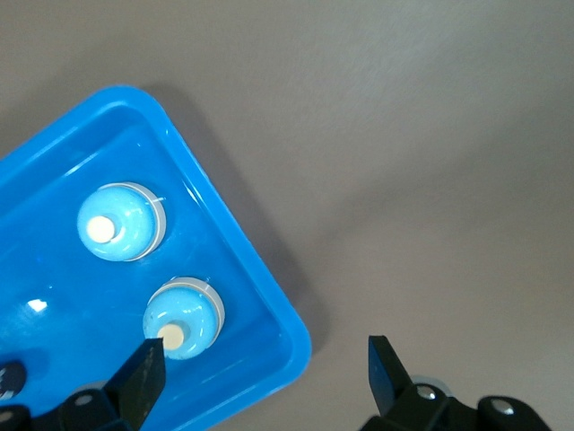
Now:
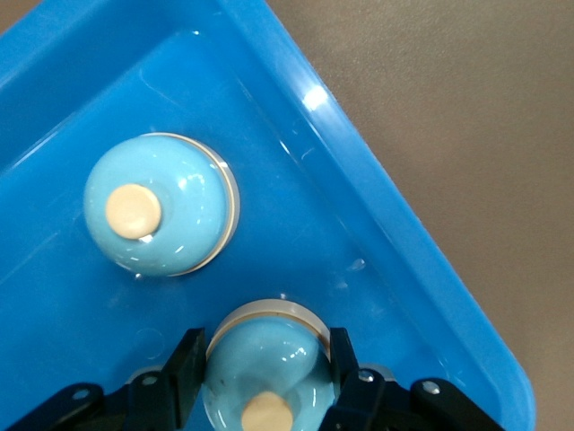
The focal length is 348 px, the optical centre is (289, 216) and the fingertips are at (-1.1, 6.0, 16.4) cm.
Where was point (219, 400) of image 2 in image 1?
[149, 326]
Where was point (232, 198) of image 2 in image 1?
[158, 220]
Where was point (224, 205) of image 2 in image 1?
[153, 224]
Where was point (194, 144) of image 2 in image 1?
[138, 190]
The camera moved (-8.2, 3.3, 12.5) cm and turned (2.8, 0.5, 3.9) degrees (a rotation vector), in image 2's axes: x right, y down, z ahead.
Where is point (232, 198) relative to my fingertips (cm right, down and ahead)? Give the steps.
In image 1: (158, 220)
Lens distortion: small
Corrected for the turn = (158, 220) rotated by (-2.8, -0.5, -3.9) degrees = (155, 246)
Parallax in x = 155 − 232 = -77 px
Pixels from centre = 155 − 289 = -134 px
Depth = (focal length × move right − pixels from centre × move ahead) ÷ parallax = (348 × (-8.2) − (-134) × 12.5) ÷ (-77) = (-2853.6 − (-1675)) ÷ (-77) = -1178.6 ÷ (-77) = 15.3 cm
Right of the camera = (x − centre x) × depth ÷ focal length = (232 − 289) × 15.3 ÷ 348 = -2.5 cm
Down from the camera = (y − centre y) × depth ÷ focal length = (198 − 216) × 15.3 ÷ 348 = -0.8 cm
From the fingertips = (right, down, depth) − fingertips = (-2.5, -0.8, 15.3) − (-1.1, 6.0, 16.4) = (-1.4, -6.8, -1.1) cm
Between the fingers? no
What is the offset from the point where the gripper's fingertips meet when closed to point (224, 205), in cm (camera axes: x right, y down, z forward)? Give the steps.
In image 1: (153, 224)
Lens distortion: small
Corrected for the turn = (153, 224) rotated by (-2.8, -0.5, -3.9) degrees = (151, 250)
Parallax in x = 151 − 224 = -73 px
Pixels from centre = 151 − 289 = -138 px
Depth = (focal length × move right − pixels from centre × move ahead) ÷ parallax = (348 × (-8.2) − (-138) × 12.5) ÷ (-73) = (-2853.6 − (-1725)) ÷ (-73) = -1128.6 ÷ (-73) = 15.5 cm
Right of the camera = (x − centre x) × depth ÷ focal length = (224 − 289) × 15.5 ÷ 348 = -2.9 cm
Down from the camera = (y − centre y) × depth ÷ focal length = (205 − 216) × 15.5 ÷ 348 = -0.5 cm
From the fingertips = (right, down, depth) − fingertips = (-2.9, -0.5, 15.5) − (-1.1, 6.0, 16.4) = (-1.8, -6.5, -0.9) cm
Between the fingers? no
